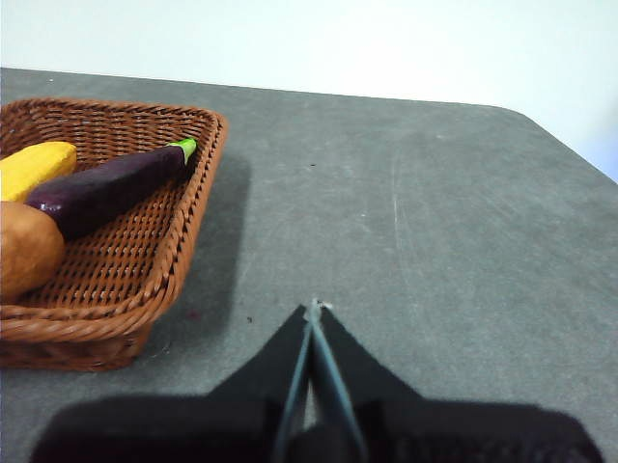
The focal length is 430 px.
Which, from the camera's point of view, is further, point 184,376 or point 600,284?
point 600,284

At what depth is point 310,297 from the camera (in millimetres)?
307

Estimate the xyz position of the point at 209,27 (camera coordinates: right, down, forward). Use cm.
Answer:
(-15.9, -30.0, 64.5)

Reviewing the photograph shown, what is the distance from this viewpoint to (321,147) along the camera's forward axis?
531 mm

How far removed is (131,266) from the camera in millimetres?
306

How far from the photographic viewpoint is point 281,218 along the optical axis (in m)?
0.39

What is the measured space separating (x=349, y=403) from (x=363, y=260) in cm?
27.3

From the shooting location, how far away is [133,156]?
358 millimetres

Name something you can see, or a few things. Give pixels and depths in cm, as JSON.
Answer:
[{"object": "purple eggplant", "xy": [105, 188], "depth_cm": 31.2}, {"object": "potato", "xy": [27, 250], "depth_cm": 23.5}, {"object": "basket", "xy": [183, 223], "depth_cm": 27.3}]

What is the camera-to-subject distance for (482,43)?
2.233 feet

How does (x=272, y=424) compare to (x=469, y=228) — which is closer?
(x=272, y=424)

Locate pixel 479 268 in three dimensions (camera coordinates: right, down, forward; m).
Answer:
(0.133, 0.031, 0.356)

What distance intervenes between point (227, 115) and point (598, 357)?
491 mm

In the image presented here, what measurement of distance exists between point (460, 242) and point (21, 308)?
0.32 m

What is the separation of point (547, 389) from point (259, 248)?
0.22m

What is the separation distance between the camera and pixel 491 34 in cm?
67.2

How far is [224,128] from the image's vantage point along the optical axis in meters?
0.39

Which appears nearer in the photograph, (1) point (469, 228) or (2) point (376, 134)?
(1) point (469, 228)
